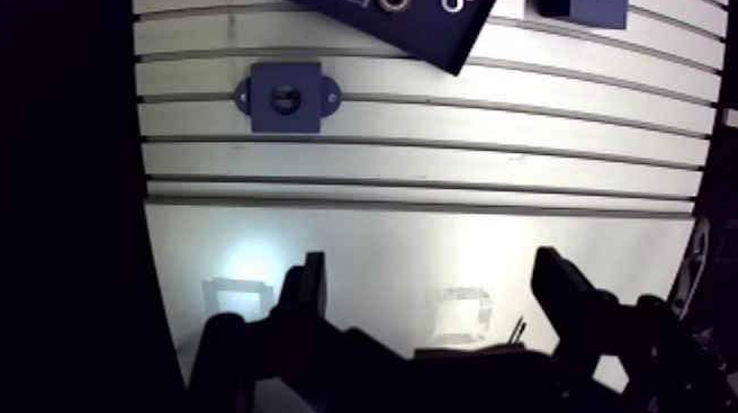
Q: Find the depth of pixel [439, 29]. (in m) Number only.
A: 0.435
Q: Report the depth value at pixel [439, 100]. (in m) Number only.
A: 0.478
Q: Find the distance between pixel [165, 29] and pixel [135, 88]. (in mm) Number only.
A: 82
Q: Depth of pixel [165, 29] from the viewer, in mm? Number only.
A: 424
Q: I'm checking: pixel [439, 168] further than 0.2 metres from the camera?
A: Yes.
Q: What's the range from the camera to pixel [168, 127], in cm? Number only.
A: 47.0
